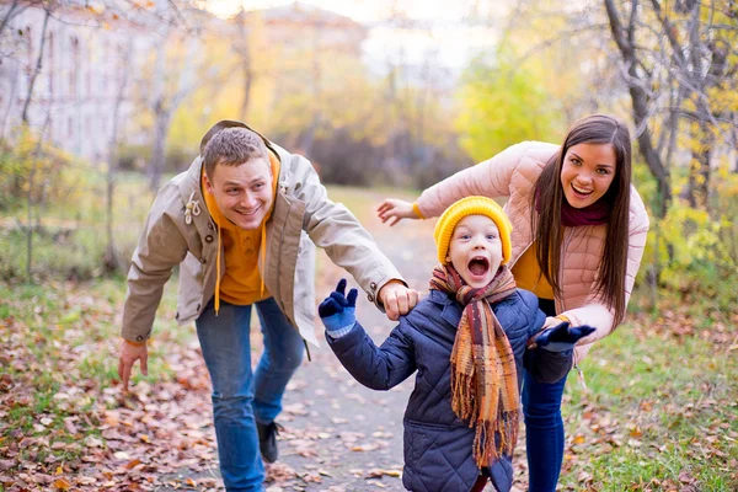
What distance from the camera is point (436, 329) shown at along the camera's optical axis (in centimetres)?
289

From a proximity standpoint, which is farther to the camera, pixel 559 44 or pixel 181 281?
pixel 559 44

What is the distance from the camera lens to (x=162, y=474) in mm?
4508

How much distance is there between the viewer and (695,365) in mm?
6176

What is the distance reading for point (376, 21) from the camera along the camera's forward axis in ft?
94.8

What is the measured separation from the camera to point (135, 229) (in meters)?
10.2

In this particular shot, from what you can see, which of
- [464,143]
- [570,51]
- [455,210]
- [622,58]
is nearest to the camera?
[455,210]

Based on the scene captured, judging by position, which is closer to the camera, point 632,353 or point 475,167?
point 475,167

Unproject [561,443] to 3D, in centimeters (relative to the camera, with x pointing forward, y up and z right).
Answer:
(360, -101, 99)

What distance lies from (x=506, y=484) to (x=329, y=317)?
1034 millimetres

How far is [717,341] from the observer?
695 centimetres

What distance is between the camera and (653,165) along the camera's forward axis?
874cm

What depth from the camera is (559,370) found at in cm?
303

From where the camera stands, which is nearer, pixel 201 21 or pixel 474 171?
pixel 474 171

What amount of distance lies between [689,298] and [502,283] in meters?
6.84

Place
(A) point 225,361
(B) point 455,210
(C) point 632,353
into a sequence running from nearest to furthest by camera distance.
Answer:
(B) point 455,210 < (A) point 225,361 < (C) point 632,353

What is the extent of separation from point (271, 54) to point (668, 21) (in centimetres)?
1441

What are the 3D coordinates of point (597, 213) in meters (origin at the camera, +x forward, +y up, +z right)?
(3.35, 0.16, 1.09)

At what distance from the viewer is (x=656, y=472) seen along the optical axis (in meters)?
4.17

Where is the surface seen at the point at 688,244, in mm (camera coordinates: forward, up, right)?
(7688, 20, 3501)

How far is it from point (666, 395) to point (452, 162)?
26.3 m

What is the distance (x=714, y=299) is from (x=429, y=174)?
76.8ft

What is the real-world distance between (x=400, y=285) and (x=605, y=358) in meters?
4.45
